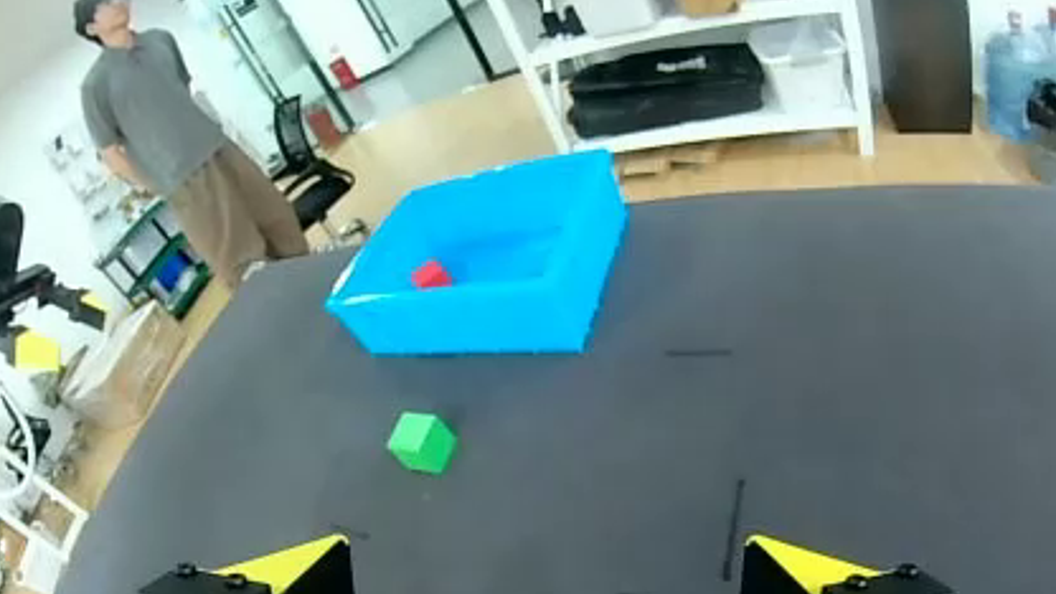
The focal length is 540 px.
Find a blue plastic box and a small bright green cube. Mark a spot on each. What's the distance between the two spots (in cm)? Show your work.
Blue plastic box: at (470, 318), depth ≈ 38.7 cm
Small bright green cube: at (422, 440), depth ≈ 34.7 cm
Gap across the image ≈ 8.8 cm
Depth gap = 38.7 − 34.7 = 4.0 cm
Straight-line distance = √(gap across the image² + depth gap²) = √(8.8² + 4.0²) = 9.7 cm
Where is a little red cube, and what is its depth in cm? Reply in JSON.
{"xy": [435, 272], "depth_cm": 46.7}
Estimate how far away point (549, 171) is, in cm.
44.7
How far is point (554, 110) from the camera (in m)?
1.824
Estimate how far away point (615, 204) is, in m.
0.435
